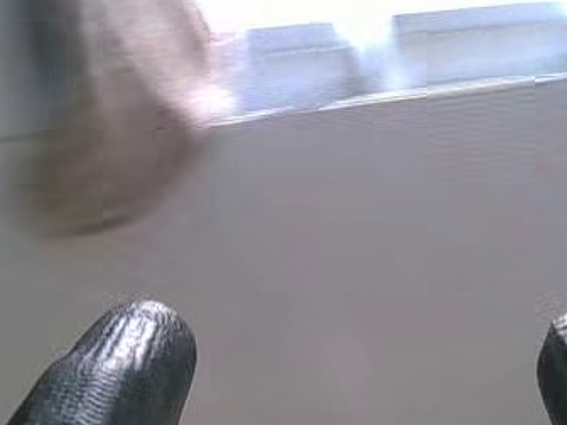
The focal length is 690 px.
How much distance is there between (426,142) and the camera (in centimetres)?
35.9

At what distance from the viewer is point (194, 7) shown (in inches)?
13.11

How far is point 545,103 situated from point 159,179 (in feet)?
0.702

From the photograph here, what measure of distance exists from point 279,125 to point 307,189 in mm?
35

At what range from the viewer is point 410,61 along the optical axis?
1.449 feet

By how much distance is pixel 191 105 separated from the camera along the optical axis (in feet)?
1.053

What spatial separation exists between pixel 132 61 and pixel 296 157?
9.0 cm

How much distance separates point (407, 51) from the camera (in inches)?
17.51

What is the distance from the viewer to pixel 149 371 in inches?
3.31

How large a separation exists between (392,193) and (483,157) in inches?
2.21

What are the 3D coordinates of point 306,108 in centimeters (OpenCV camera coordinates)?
(1.2, -5.1, 34.5)

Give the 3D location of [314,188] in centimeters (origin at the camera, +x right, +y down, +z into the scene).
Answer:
(1.6, -1.2, 34.8)

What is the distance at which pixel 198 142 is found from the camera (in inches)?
12.81

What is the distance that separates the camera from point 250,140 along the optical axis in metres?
0.341

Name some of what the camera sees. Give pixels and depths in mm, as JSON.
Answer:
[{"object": "hanging brownish cloth", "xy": [118, 78], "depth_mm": 306}]
